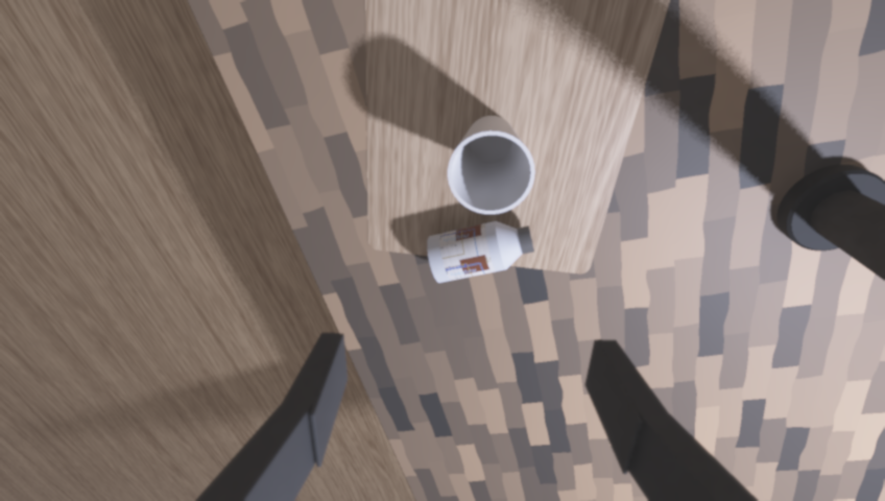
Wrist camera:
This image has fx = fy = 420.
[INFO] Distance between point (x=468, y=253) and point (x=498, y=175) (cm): 8.9
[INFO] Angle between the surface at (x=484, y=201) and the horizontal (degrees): 84
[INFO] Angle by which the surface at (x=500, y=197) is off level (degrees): 84
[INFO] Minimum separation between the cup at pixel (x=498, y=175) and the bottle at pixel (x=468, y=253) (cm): 5.6
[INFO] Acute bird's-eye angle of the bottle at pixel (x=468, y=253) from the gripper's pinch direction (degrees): 19
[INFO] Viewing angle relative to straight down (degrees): 30
